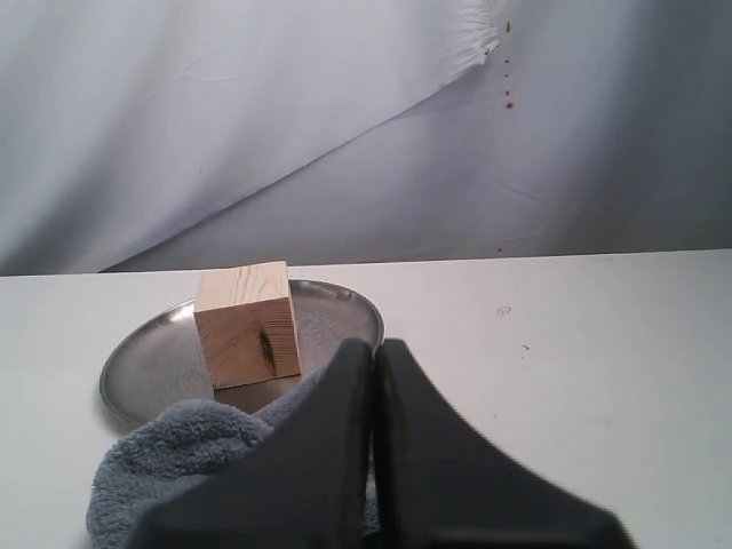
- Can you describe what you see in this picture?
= A wooden block sits on a round metal plate on a white table, with a crumpled grey-blue cloth in front of it, dark gripper fingers in the foreground and a pale sheet hanging behind.
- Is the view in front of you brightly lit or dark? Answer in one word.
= Bright
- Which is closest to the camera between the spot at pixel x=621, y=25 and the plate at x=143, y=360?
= plate at x=143, y=360
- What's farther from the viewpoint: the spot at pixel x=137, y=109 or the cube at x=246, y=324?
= spot at pixel x=137, y=109
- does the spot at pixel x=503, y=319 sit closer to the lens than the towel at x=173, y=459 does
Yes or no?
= No
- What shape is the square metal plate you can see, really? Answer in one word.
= Round
